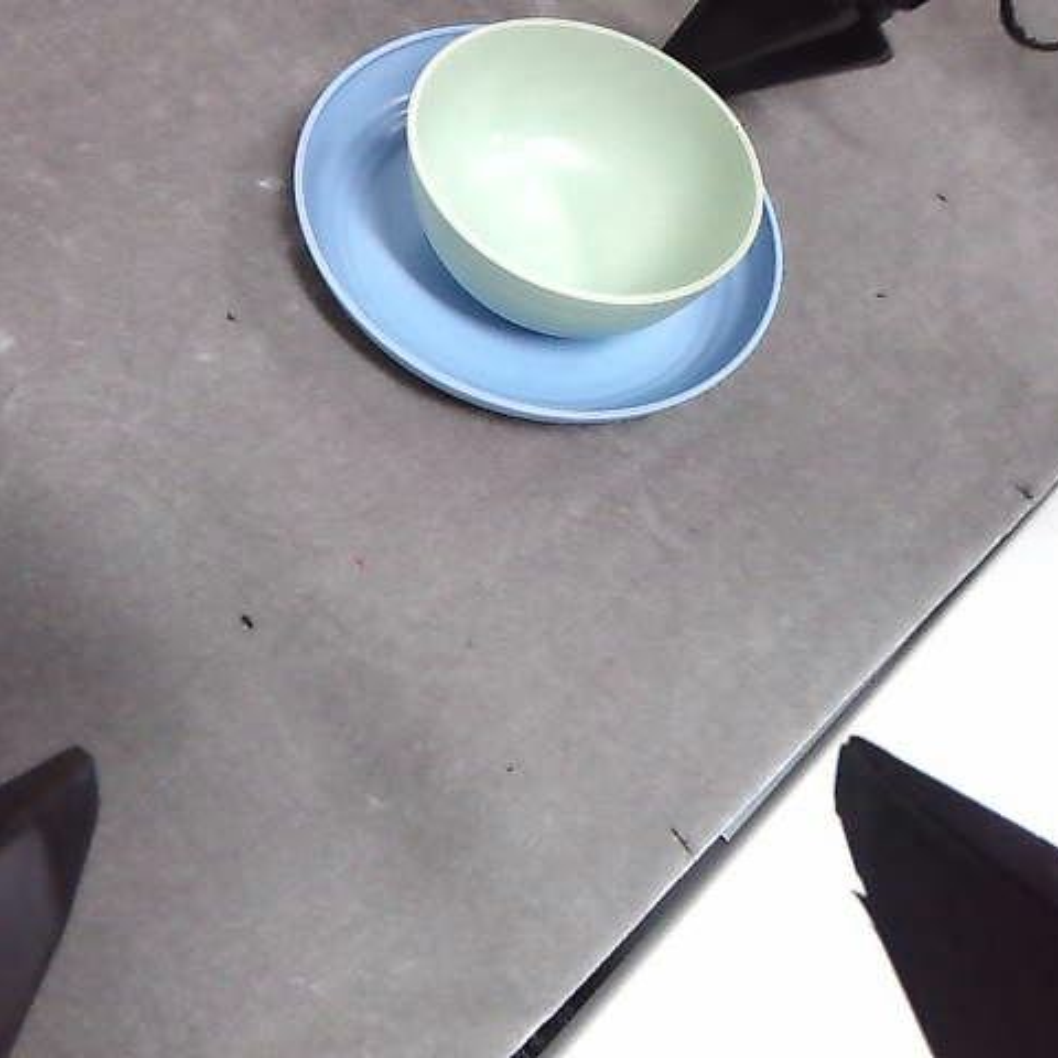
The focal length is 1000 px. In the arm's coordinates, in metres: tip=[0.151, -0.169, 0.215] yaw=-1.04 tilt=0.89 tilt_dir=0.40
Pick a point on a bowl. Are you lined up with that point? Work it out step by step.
Bowl: at (580, 173)
Where the gripper would land if it went straight down: (365, 961)
Error right in the picture ~ 0.073 m
Error up in the picture ~ 0.308 m
Picture right, in the arm's axes = (cos(yaw), sin(yaw)) = (cos(-1.04), sin(-1.04)) = (0.506, -0.862)
Picture up, in the arm's axes = (-sin(yaw), cos(yaw)) = (0.862, 0.506)
Move = error right * picture right + error up * picture up = 0.073 * (0.506, -0.862) + 0.308 * (0.862, 0.506) = (0.302, 0.093) m
Goal = tip + move = (0.151, -0.169) + (0.302, 0.093) = (0.453, -0.076) m
Distance to move = sqrt(0.302**2 + 0.093**2) = 0.316 m
Lined up (within 0.02 m)? 0.316 >= 0.02, so no
